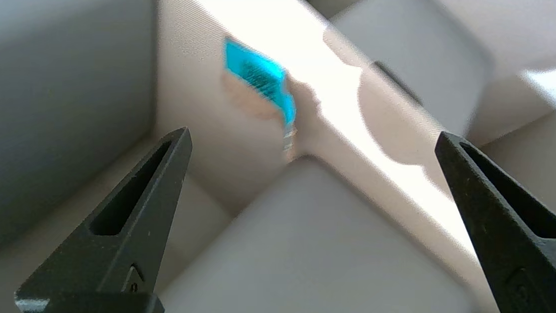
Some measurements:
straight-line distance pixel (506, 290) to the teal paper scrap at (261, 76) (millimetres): 267
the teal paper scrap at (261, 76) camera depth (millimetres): 315
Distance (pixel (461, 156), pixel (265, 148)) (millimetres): 292
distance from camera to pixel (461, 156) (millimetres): 109
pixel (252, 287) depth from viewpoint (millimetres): 252
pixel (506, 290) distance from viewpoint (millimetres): 86
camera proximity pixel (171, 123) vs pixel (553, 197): pixel (553, 197)
